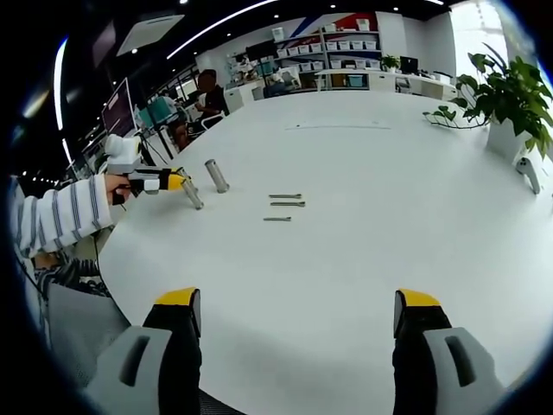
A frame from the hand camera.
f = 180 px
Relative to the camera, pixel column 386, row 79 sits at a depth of 184 cm.
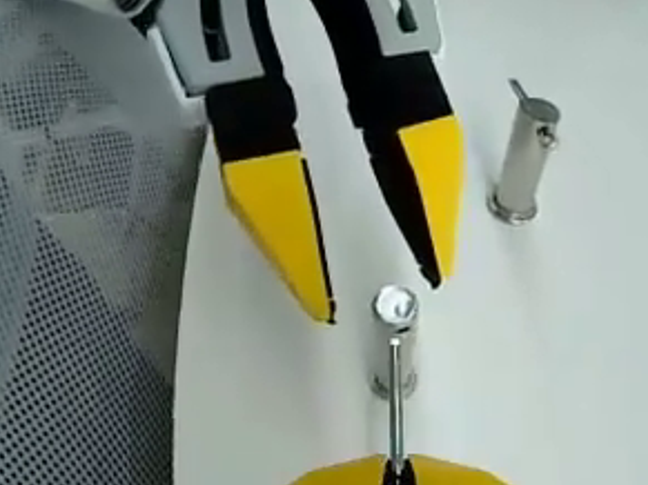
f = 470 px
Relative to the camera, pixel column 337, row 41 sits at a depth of 14 cm.
